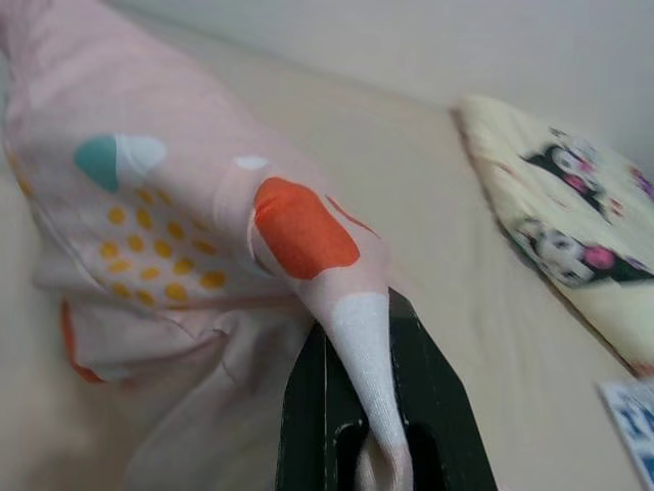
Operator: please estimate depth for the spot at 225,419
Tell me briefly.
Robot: Somewhere near 111 millimetres.
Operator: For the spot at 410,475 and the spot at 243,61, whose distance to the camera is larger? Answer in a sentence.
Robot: It would be the spot at 243,61.
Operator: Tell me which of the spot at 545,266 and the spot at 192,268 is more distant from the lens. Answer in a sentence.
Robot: The spot at 545,266 sits farther back.
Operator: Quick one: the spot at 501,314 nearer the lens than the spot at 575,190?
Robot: Yep
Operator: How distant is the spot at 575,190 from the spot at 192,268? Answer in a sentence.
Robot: They're about 978 millimetres apart.
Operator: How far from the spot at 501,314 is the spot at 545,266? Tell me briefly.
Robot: Roughly 150 millimetres in a straight line.
